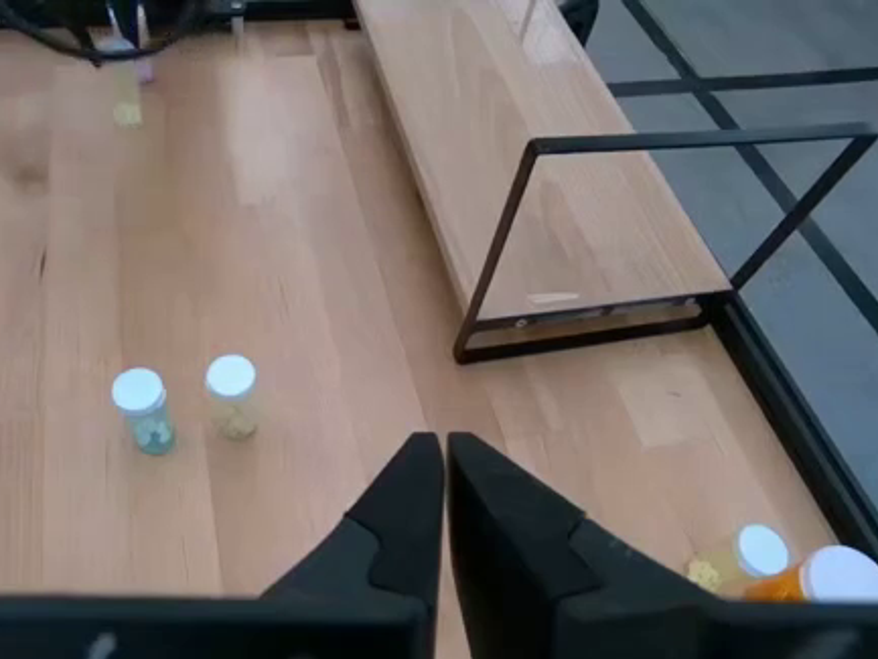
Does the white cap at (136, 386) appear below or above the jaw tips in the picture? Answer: above
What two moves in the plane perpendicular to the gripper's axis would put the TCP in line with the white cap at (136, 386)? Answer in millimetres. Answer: 139mm to the left, 82mm down
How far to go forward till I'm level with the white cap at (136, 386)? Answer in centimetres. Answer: ~22.9cm
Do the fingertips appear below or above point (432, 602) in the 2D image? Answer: above
